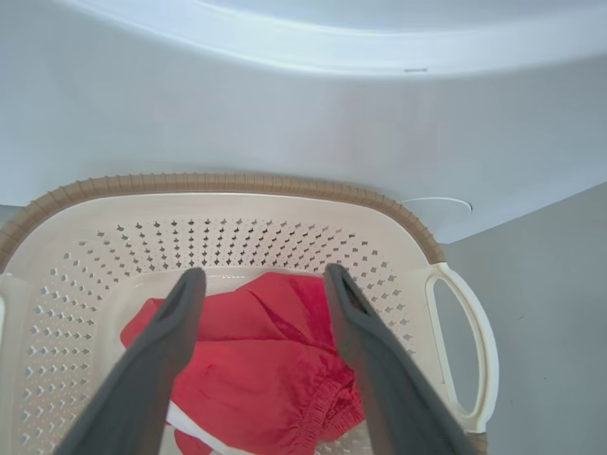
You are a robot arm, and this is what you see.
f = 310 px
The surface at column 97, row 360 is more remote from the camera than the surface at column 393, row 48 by 108 mm.
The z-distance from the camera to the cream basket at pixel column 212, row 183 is 208 mm.
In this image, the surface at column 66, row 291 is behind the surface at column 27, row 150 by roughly 46 mm.
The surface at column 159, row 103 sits 145 mm from the camera.
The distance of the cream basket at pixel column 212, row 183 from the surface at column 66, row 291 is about 136 mm.
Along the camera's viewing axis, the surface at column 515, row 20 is 134 mm out.
